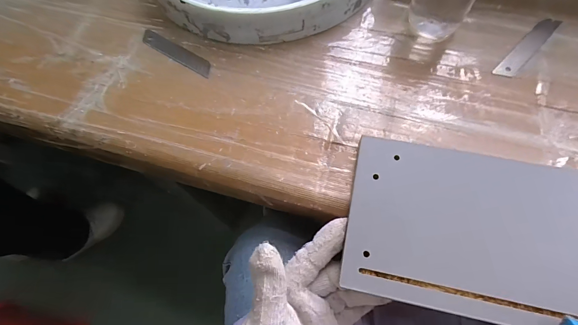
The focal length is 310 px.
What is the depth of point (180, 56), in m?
0.332
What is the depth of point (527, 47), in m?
0.312
